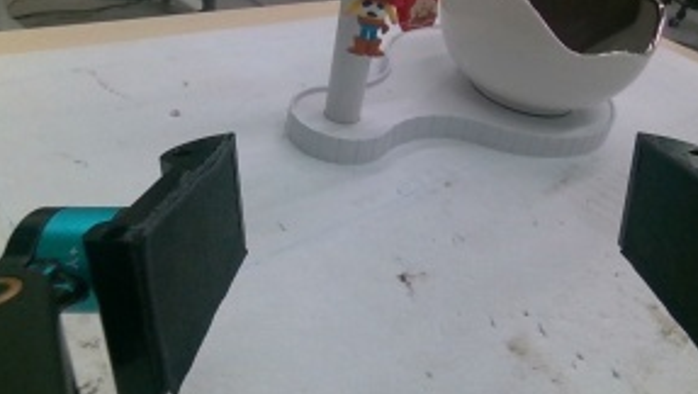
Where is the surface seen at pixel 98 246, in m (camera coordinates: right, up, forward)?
(-0.033, -0.006, 0.072)

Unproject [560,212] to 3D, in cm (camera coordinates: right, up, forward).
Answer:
(11.3, -0.8, 27.5)

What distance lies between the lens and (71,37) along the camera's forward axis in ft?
1.11

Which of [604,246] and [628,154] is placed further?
[628,154]

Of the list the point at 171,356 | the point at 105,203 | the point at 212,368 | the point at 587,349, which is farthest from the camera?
the point at 105,203

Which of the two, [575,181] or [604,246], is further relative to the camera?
[575,181]

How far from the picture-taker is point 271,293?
0.21 m

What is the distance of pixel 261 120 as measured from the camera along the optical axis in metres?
0.30

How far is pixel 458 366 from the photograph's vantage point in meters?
0.19

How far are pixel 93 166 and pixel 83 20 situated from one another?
1.76 m

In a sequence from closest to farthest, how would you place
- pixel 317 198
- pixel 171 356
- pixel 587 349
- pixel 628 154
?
pixel 171 356
pixel 587 349
pixel 317 198
pixel 628 154

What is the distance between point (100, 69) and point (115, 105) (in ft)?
0.14

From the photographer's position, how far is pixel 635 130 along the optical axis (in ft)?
1.21

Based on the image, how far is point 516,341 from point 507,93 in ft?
0.54

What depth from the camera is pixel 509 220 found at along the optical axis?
26.3cm

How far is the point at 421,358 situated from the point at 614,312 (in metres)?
0.10

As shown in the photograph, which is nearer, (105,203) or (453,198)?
(105,203)

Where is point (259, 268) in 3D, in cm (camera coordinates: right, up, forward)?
(-3.5, -2.8, 21.4)

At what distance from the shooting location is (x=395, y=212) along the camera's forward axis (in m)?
0.25

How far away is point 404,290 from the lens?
0.711 feet

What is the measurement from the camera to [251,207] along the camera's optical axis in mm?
241

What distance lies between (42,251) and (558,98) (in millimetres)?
285
